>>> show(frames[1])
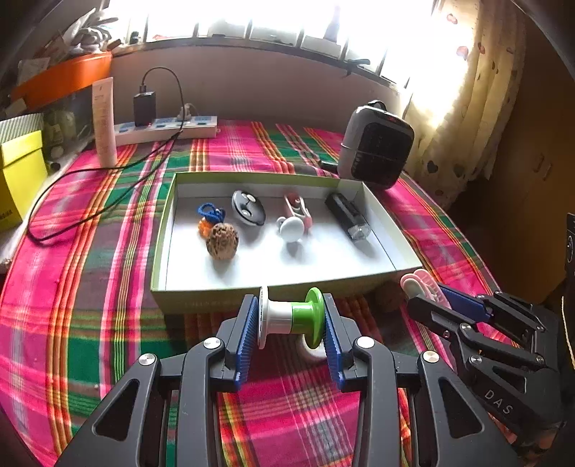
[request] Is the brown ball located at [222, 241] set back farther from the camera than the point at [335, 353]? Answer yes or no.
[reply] Yes.
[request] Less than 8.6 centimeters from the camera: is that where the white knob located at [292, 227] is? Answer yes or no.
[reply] No.
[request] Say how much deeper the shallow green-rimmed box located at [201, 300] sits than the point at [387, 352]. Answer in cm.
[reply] 6.9 centimeters.
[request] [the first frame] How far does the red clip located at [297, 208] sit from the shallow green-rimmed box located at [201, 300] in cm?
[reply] 14.9 centimeters.
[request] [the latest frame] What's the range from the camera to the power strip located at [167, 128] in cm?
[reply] 32.7 centimeters.
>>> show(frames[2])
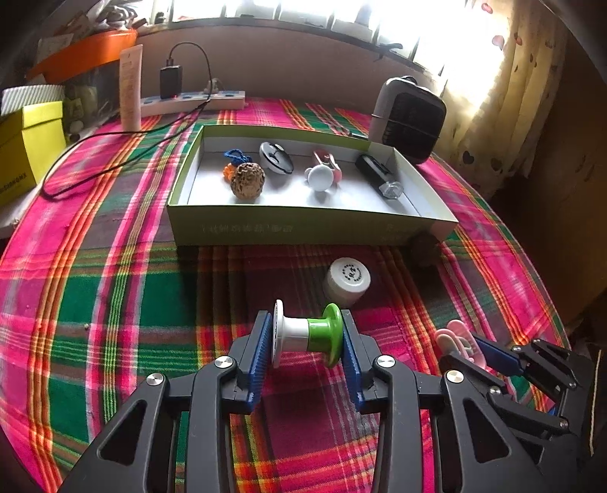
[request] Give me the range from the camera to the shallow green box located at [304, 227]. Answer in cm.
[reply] 15.6 centimeters.
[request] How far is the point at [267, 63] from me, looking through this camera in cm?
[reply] 43.6 centimeters.
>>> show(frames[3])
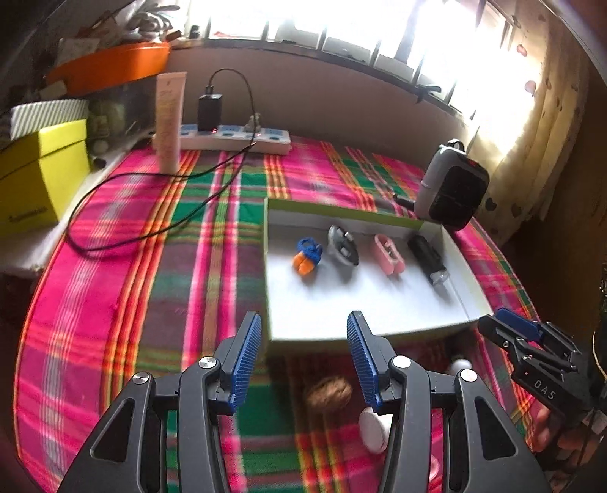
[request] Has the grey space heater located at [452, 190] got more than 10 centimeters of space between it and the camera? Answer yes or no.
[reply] Yes.
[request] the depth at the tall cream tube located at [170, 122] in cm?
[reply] 22.6 centimeters.
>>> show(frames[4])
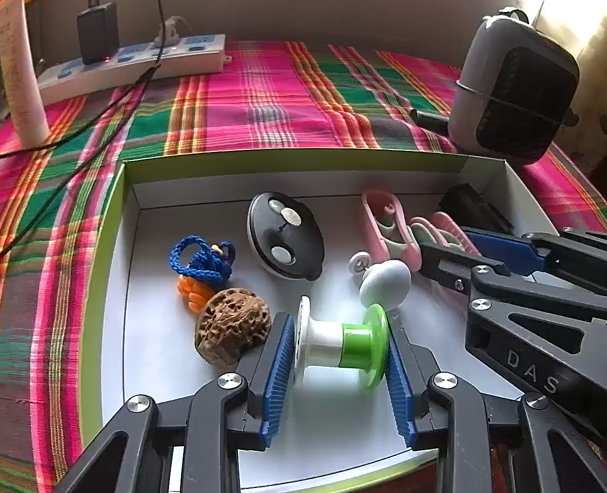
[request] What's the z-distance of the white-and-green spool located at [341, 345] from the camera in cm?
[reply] 10.2 centimeters.
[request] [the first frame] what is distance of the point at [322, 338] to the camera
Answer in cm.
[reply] 10.2 centimeters.
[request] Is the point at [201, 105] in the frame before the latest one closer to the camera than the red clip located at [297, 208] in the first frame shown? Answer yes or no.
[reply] No.
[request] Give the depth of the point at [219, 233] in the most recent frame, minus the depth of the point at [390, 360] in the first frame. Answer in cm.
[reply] 9.1 centimeters.
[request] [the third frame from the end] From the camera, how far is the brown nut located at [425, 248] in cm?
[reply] 17.6 centimeters.
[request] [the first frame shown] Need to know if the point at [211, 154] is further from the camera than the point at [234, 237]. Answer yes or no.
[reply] Yes.
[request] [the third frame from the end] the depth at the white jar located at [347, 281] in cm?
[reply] 13.7 centimeters.
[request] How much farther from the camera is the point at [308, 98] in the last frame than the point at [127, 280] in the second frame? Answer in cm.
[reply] 14.3 centimeters.
